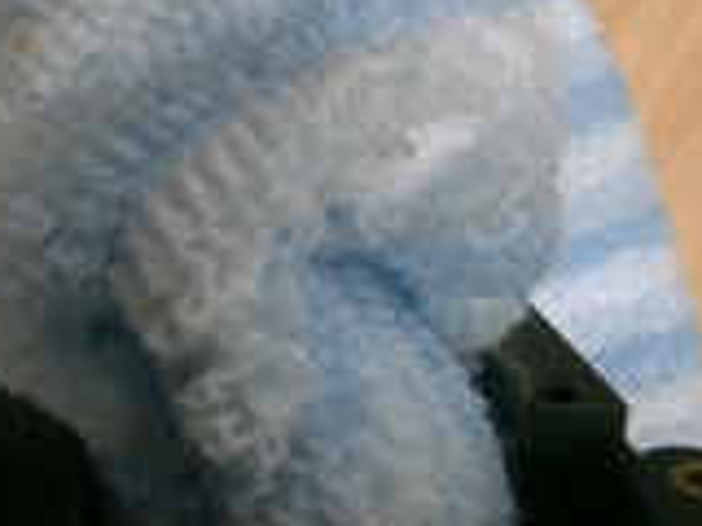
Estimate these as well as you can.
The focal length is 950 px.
How far from the camera would you say the point at <616, 304> is in centimeters? Number only.

14.5

What is the depth value of the towel near <269, 282> in centimeters? Number only.

6.7

